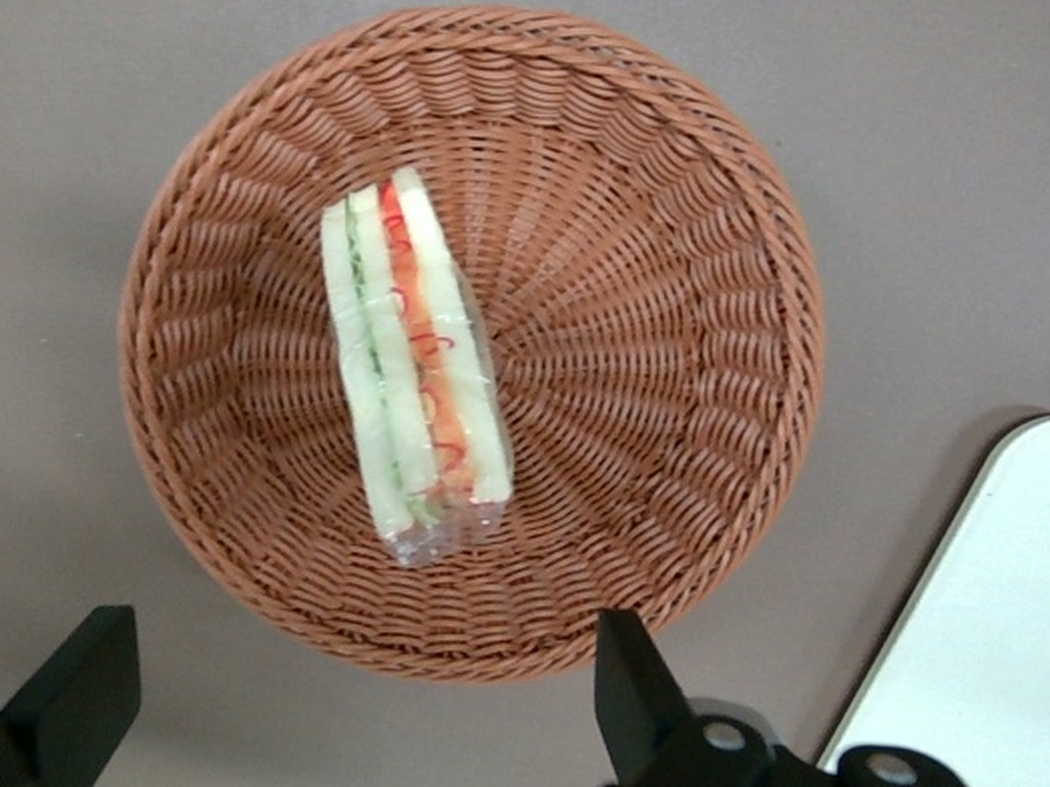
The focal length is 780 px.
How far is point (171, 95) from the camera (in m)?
0.349
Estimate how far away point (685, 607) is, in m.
0.350
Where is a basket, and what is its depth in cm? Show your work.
Position in the image: (629, 239)
Edges: (121, 343), (822, 343)
Size in pixels = 822 - 121 = 701 px
Actual size: about 28.8 cm
Distance = focal length * actual size / size in pixels = 780 * 28.8 / 701 = 32.0 cm
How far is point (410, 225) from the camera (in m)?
0.308
